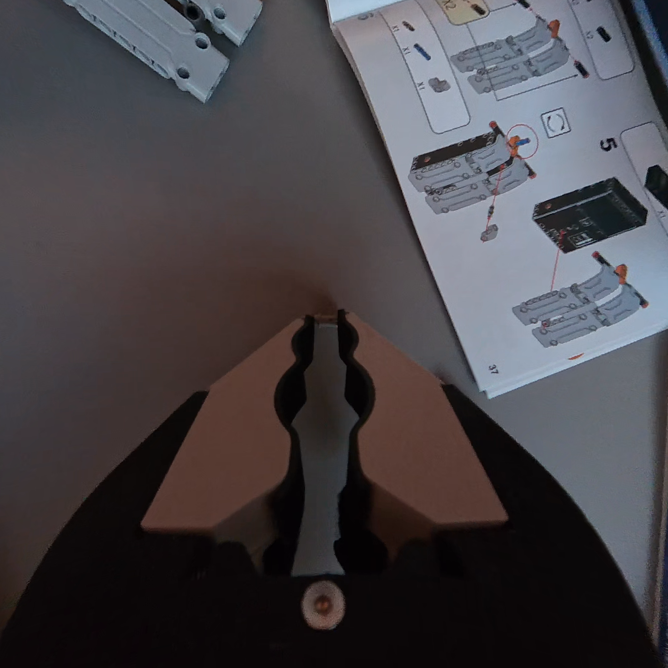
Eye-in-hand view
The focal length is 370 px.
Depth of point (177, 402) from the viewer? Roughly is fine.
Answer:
6 in
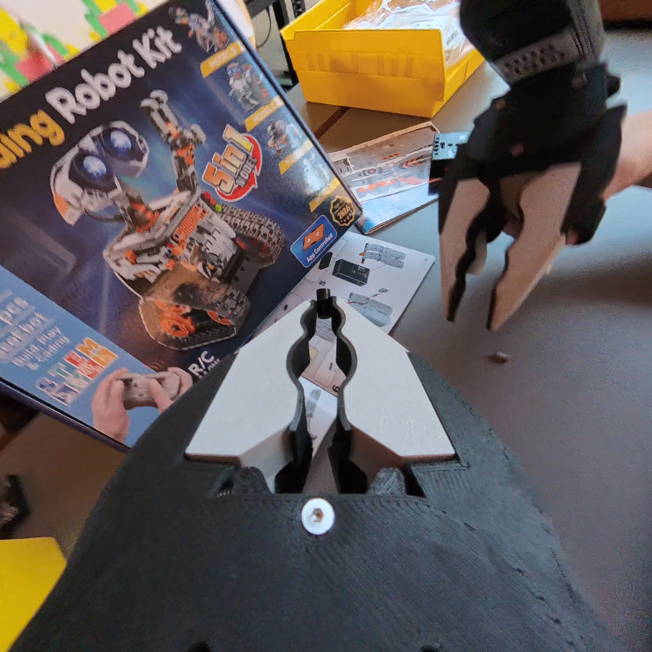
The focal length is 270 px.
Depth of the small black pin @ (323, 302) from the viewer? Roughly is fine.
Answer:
6 in
